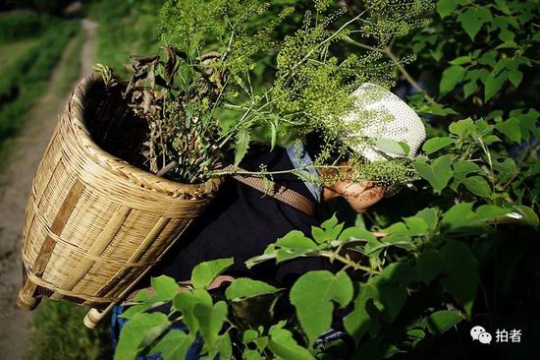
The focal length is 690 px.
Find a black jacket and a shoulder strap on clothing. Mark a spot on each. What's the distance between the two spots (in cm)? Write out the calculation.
Black jacket: pixel (245, 227), depth: about 166.1 cm
Shoulder strap on clothing: pixel (276, 192), depth: about 159.3 cm
Gap across the image: about 11.3 cm
Depth gap = 166.1 - 159.3 = 6.8 cm
Total distance = sqrt(gap across the image^2 + depth gap^2) = sqrt(11.3^2 + 6.8^2) = 13.2 cm
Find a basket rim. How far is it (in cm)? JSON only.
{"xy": [119, 162], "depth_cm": 131.2}
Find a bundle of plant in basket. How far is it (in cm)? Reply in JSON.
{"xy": [175, 112], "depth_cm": 144.9}
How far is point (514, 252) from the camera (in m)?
1.340
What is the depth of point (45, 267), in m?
1.459
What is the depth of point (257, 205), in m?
1.693
